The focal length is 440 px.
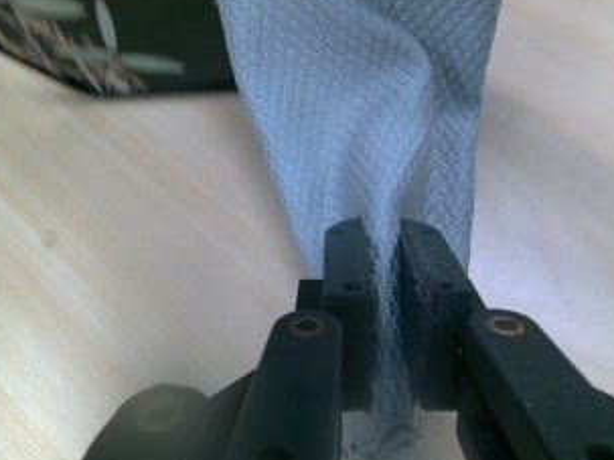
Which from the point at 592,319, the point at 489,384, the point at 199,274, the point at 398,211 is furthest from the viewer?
the point at 199,274

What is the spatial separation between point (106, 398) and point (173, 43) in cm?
11.5

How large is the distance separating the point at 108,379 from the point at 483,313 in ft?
0.40

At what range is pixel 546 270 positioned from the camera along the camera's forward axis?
0.423 ft

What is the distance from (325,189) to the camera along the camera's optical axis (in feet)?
0.34

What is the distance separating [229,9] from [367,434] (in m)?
0.10

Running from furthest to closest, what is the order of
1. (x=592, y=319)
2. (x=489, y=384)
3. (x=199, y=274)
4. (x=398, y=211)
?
(x=199, y=274), (x=592, y=319), (x=398, y=211), (x=489, y=384)

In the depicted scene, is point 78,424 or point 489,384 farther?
point 78,424

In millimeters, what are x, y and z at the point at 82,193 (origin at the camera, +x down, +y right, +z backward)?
(-13, -80, -163)

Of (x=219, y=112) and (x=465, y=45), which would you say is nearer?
(x=465, y=45)

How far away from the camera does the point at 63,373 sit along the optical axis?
0.484 ft

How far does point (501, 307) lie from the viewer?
0.418 feet

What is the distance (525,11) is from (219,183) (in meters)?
0.12

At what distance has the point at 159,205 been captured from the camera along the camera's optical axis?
0.515 ft

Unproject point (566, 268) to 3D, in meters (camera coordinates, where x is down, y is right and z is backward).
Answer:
(0.012, 0.079, -0.128)

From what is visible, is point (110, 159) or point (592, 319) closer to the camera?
point (592, 319)

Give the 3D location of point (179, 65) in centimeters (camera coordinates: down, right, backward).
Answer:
(-5.6, -4.3, -15.3)

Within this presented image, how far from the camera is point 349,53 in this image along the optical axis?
0.10 meters

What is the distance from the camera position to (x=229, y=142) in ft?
0.52

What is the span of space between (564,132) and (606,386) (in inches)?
3.12

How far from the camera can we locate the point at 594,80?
0.14 m

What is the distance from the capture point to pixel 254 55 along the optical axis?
0.11 meters
